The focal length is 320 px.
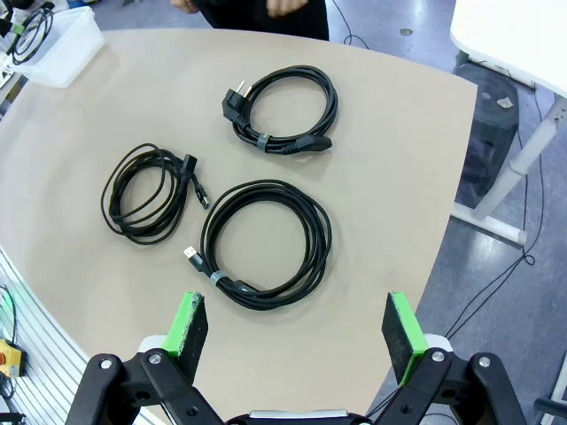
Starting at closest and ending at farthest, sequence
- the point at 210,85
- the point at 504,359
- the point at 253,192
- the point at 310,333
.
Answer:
the point at 310,333 < the point at 253,192 < the point at 210,85 < the point at 504,359

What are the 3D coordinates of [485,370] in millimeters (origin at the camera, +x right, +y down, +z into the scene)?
(61, 45, 76)

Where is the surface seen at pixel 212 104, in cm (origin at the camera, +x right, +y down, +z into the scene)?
(-11.3, -18.4, 46.9)

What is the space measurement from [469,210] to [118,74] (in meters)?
1.26

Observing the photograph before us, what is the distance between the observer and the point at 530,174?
1133 mm

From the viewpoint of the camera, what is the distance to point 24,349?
0.44 m

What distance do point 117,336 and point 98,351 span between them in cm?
4.5

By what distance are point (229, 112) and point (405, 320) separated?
14.76 inches

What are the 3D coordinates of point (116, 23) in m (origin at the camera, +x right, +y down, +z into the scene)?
(-1.599, -1.889, 2.335)

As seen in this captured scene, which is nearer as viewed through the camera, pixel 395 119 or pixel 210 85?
pixel 395 119

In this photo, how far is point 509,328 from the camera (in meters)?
0.97

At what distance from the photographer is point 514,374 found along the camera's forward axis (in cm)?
89.9

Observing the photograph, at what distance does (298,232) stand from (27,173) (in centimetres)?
62.5

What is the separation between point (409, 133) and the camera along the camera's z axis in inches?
15.08

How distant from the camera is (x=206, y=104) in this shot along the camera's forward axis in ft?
1.55

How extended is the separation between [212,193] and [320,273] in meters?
0.18

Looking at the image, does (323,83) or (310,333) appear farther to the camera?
(323,83)

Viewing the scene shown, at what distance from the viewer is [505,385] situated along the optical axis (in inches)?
2.72

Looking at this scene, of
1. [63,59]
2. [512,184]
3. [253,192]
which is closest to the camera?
[253,192]

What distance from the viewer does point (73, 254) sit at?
1.426 feet

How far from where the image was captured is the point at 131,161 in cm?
45.0

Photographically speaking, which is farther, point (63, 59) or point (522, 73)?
point (63, 59)

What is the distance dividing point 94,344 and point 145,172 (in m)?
0.27
